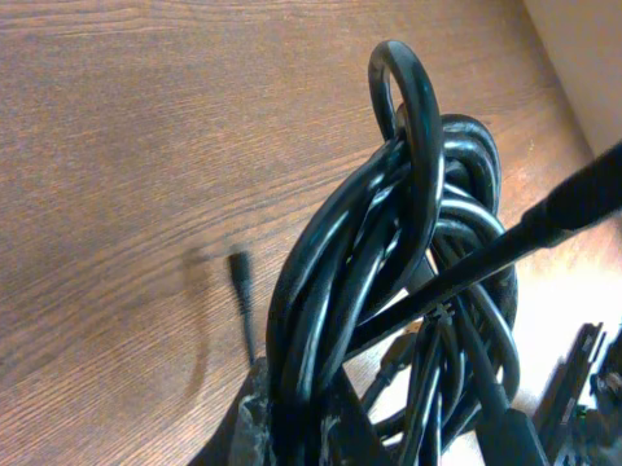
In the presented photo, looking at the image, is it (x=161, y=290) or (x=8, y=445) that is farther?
(x=161, y=290)

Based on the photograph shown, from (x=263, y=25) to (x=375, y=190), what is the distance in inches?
12.68

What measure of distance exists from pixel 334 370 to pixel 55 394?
7.36 inches

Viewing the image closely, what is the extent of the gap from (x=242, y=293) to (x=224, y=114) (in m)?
0.13

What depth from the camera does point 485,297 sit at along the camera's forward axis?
12.9 centimetres

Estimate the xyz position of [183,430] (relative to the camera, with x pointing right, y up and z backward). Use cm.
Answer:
(-7.2, -11.1, -23.5)

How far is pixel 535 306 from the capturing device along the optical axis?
0.52m

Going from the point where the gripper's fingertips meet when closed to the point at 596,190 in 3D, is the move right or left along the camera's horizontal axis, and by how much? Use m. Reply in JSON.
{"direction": "right", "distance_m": 0.043}

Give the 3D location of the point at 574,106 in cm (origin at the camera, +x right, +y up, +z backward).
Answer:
(51.2, 24.6, -81.4)

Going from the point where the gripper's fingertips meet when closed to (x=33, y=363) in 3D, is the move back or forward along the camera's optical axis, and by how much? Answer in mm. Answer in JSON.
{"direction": "forward", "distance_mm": 106}

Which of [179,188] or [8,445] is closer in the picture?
[8,445]

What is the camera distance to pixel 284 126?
1.122 ft

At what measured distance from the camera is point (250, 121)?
1.056 feet

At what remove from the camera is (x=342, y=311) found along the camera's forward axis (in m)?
0.08

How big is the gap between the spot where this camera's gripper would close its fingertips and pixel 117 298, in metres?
0.17

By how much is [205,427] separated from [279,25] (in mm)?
324

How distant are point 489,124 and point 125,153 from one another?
48.8 centimetres

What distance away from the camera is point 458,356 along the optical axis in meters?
0.13

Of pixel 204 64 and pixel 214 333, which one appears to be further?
pixel 204 64

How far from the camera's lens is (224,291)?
0.27 m

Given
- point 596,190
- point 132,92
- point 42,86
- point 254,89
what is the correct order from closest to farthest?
point 596,190 → point 42,86 → point 132,92 → point 254,89

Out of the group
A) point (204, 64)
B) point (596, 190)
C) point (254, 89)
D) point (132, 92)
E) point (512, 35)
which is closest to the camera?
point (596, 190)

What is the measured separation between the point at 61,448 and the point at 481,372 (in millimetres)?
196

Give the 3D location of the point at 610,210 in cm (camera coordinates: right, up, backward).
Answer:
(4.3, 0.3, -6.0)

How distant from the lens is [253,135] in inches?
12.59

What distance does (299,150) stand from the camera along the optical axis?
0.34 m

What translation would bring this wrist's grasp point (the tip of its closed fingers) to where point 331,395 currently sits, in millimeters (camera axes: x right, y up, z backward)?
(5, 5, 20)
